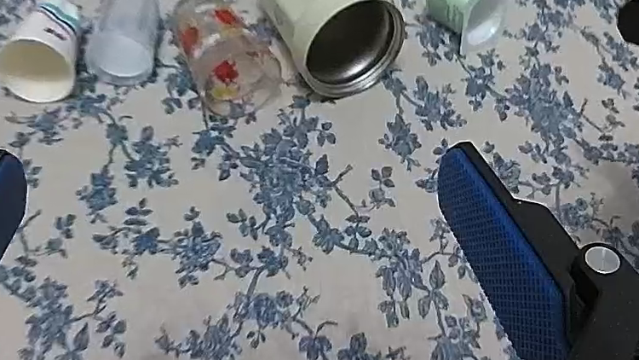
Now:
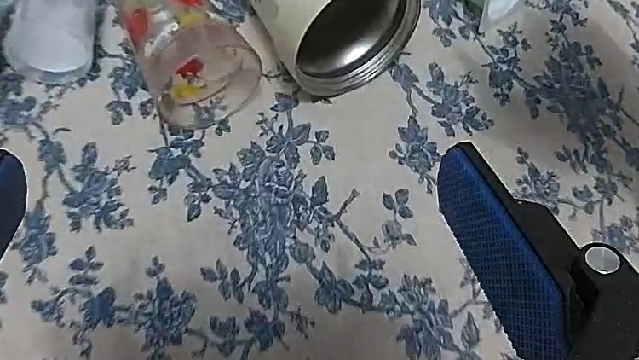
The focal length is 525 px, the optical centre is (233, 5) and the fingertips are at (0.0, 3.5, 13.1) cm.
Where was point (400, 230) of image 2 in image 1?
[383, 195]
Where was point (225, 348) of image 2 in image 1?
[241, 271]
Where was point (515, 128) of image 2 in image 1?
[485, 126]
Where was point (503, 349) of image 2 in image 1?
[465, 292]
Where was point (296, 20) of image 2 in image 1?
[305, 37]
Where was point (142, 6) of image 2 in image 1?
[193, 24]
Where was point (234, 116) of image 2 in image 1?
[259, 110]
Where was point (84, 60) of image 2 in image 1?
[146, 68]
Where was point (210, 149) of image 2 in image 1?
[240, 132]
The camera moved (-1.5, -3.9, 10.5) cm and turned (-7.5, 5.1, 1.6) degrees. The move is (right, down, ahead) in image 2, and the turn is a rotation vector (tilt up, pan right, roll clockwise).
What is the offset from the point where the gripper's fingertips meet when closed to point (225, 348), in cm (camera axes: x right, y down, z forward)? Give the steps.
In image 1: (241, 271)
Lens distortion: too large to triangulate
Estimated depth ≈ 22.1 cm
Right of the camera ≈ -0.4 cm
Down from the camera ≈ 17.1 cm
Offset = (right, down, depth) - fingertips = (-0.4, 17.1, 22.1) - (0.0, 3.5, 13.1) = (-0.4, 13.6, 9.0) cm
If I closed now, would that point be between the fingertips? no
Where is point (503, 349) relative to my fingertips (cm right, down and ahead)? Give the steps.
In image 1: (465, 292)
Lens distortion: too large to triangulate
Estimated depth ≈ 20.6 cm
Right of the camera ≈ 14.3 cm
Down from the camera ≈ 18.2 cm
Offset = (right, down, depth) - fingertips = (14.3, 18.2, 20.6) - (0.0, 3.5, 13.1) = (14.3, 14.7, 7.5) cm
If I closed now, would that point be between the fingertips? no
